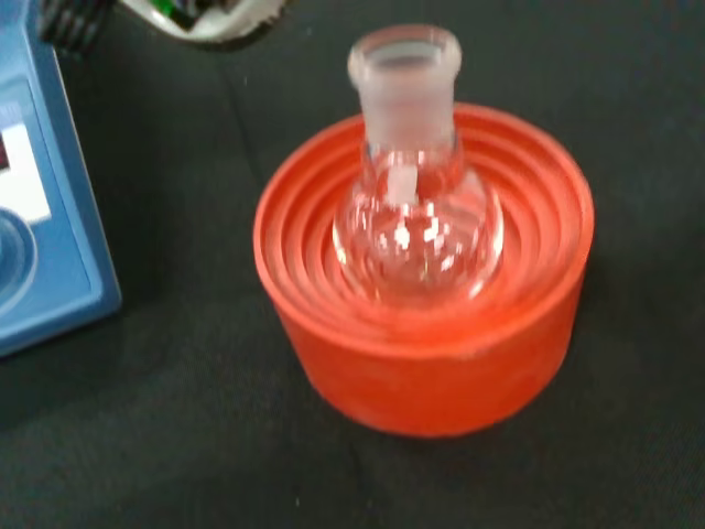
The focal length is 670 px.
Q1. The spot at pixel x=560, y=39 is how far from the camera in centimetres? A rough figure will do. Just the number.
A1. 31

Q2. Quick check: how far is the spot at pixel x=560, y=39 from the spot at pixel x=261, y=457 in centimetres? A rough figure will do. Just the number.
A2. 23

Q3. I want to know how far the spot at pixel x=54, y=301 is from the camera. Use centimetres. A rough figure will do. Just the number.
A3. 22

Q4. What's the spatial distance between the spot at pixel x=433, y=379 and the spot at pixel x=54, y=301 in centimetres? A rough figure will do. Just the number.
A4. 13

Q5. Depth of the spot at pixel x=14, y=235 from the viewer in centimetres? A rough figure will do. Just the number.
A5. 22

